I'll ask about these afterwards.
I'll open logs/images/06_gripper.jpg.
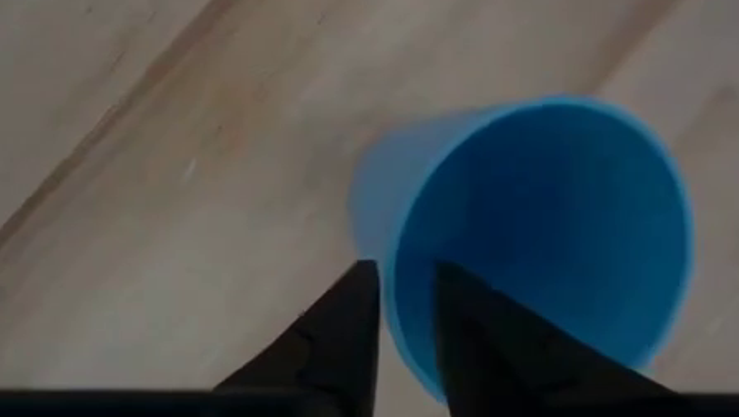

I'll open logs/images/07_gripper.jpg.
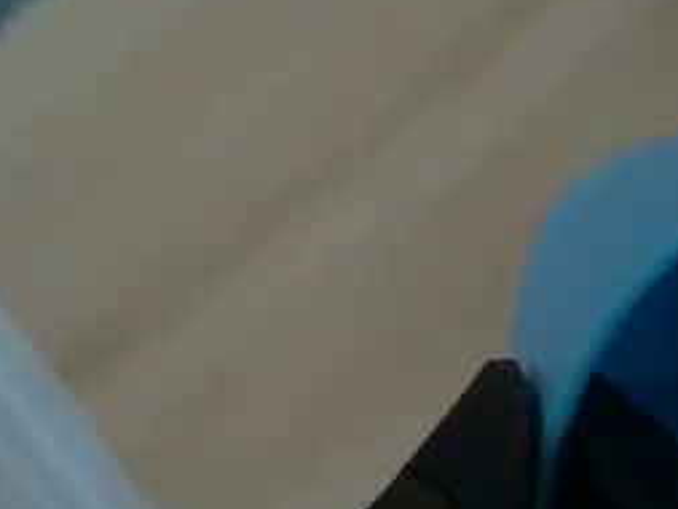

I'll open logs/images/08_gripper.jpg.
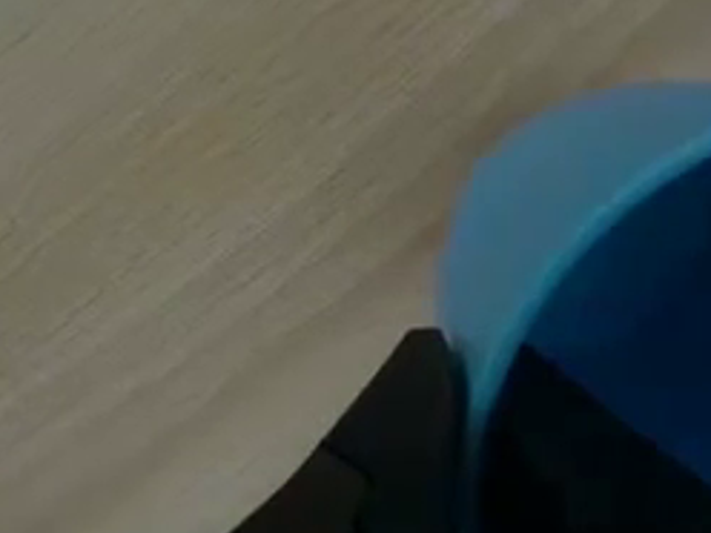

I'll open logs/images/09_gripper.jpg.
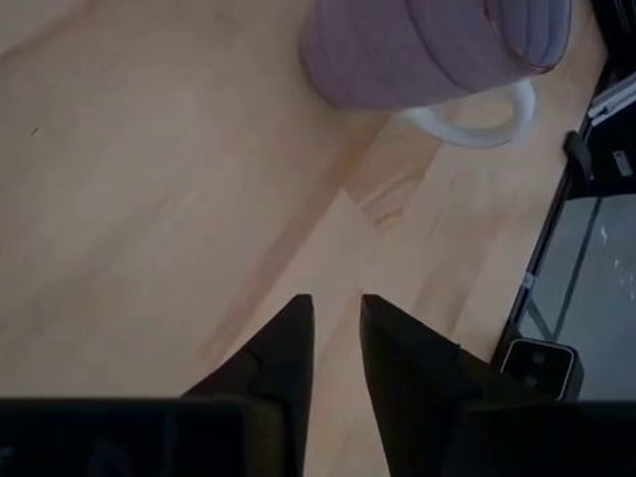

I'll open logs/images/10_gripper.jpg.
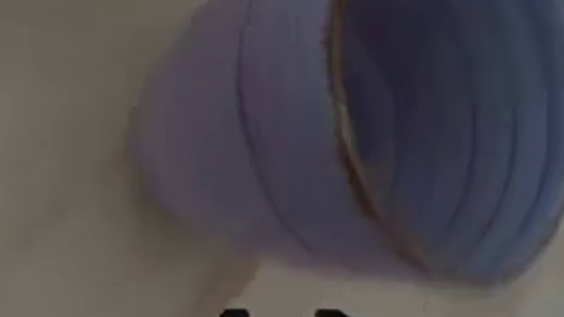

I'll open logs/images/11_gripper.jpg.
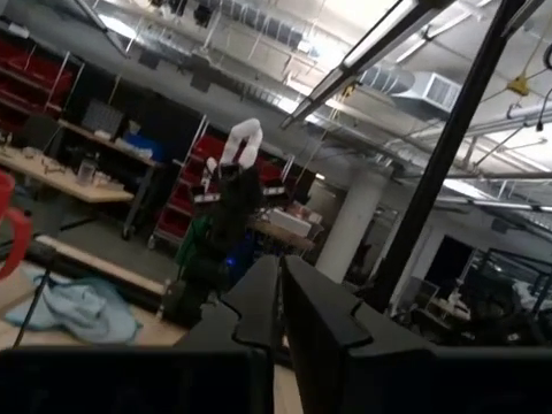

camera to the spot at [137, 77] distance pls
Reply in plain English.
The camera is 173.8 in from the spot at [137, 77].
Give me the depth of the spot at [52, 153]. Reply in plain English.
Its depth is about 127.3 in.
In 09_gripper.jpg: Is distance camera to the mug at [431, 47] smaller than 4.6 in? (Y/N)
N
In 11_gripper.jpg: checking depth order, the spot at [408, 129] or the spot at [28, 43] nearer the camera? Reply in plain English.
Pretty sure it's the spot at [28, 43].
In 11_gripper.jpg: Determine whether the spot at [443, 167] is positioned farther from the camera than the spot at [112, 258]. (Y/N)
N
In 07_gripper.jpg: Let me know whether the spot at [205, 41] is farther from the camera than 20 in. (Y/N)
N
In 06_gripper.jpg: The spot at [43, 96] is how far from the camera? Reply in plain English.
It's 7.4 in away.
